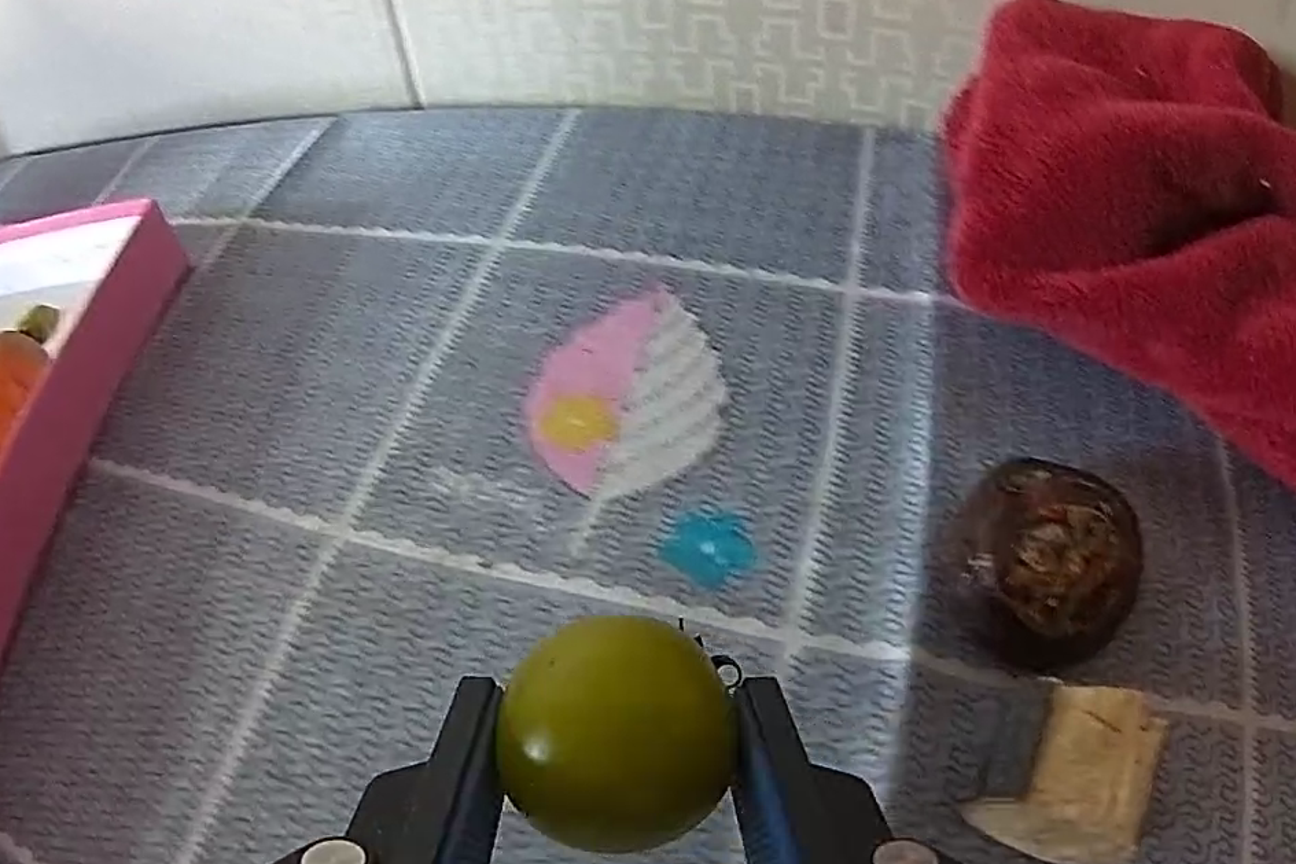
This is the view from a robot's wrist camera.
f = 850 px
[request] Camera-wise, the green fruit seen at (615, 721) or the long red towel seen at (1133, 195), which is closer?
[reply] The closer one is the green fruit.
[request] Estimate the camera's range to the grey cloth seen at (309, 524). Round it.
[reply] 19 cm.
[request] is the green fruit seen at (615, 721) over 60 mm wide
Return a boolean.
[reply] false
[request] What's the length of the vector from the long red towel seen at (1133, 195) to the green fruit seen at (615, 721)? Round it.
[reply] Best guess: 16 cm.
